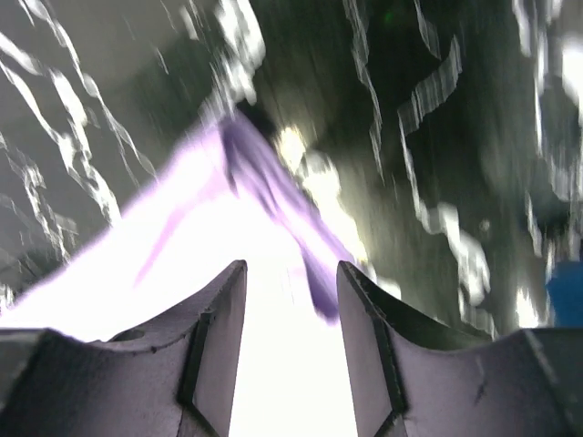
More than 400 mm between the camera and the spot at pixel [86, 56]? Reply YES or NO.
NO.
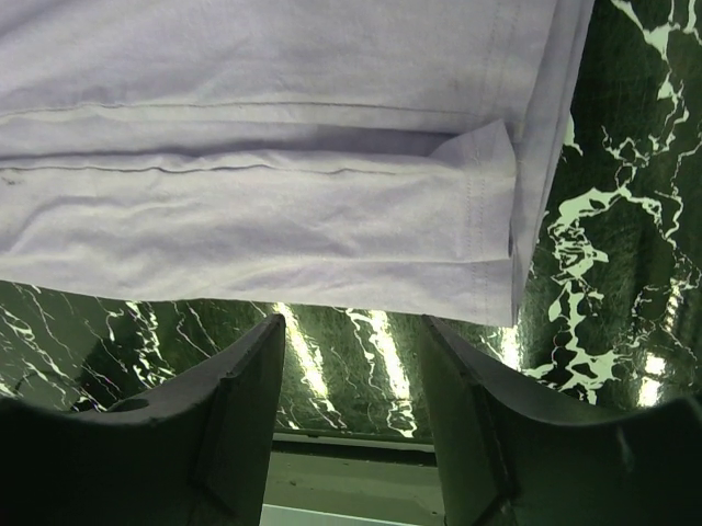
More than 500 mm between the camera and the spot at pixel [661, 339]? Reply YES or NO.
NO.
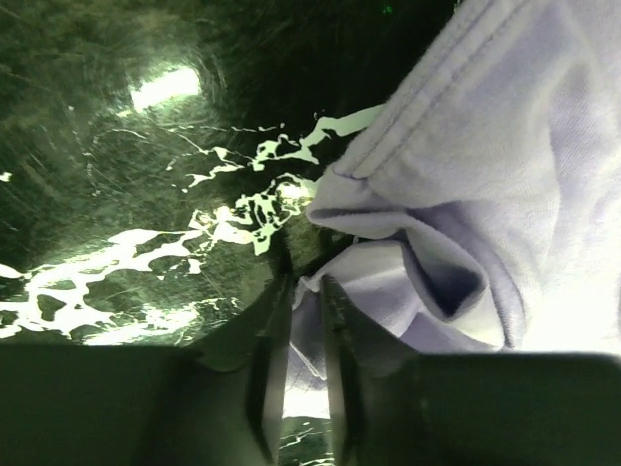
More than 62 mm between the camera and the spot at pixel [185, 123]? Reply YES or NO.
YES.
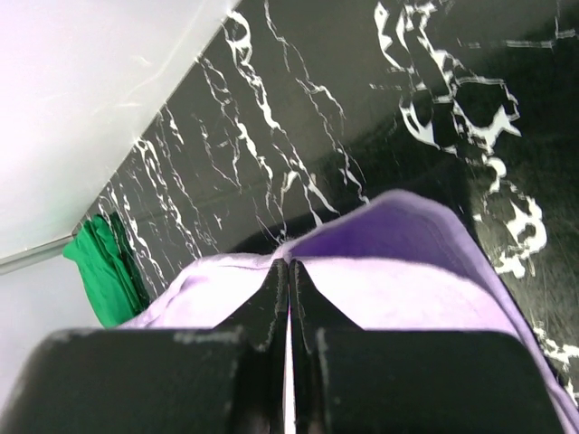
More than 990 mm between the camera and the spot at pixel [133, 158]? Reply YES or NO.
NO.
